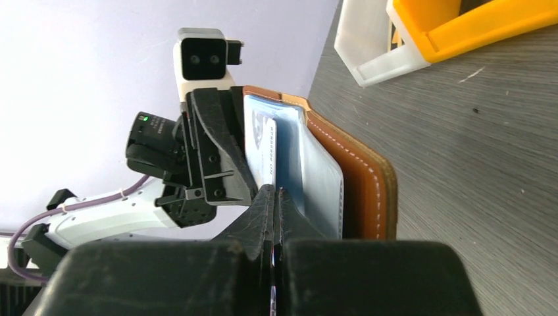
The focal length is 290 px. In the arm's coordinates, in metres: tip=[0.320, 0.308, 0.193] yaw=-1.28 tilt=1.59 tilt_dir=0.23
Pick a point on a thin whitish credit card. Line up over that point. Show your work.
Thin whitish credit card: at (260, 125)
Going straight down, the gripper lands at: (513, 245)
Gap right in the image ≈ 0.013 m, after correcting for the viewing angle (in raw pixels, the point is left of the landing spot)
Gap up in the image ≈ 0.033 m
Image right, in the arm's axes = (cos(yaw), sin(yaw)) = (cos(-1.28), sin(-1.28)) = (0.287, -0.958)
Image up, in the arm's axes = (-sin(yaw), cos(yaw)) = (0.958, 0.287)
Move = gap right × image right + gap up × image up = 0.013 × (0.287, -0.958) + 0.033 × (0.958, 0.287) = (0.035, -0.003) m
Goal = tip + move = (0.320, 0.308) + (0.035, -0.003) = (0.355, 0.305) m
Length of the move = √(0.035² + (-0.003)²) = 0.035 m
Lined up to begin with (within 0.02 m)? 0.035 ≥ 0.02, so no
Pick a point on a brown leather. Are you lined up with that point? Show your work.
Brown leather: at (368, 172)
Going straight down, the gripper lands at: (513, 245)
Gap right in the image ≈ 0.054 m, after correcting for the viewing angle (in raw pixels, the point is left of the landing spot)
Gap up in the image ≈ -0.026 m, after correcting for the viewing angle (in raw pixels, the point is above the landing spot)
Image right, in the arm's axes = (cos(yaw), sin(yaw)) = (cos(-1.28), sin(-1.28)) = (0.287, -0.958)
Image up, in the arm's axes = (-sin(yaw), cos(yaw)) = (0.958, 0.287)
Move = gap right × image right + gap up × image up = 0.054 × (0.287, -0.958) + (-0.026) × (0.958, 0.287) = (-0.009, -0.059) m
Goal = tip + move = (0.320, 0.308) + (-0.009, -0.059) = (0.311, 0.249) m
Length of the move = √((-0.009)² + (-0.059)²) = 0.060 m
Lined up (within 0.02 m)? 0.060 ≥ 0.02, so no
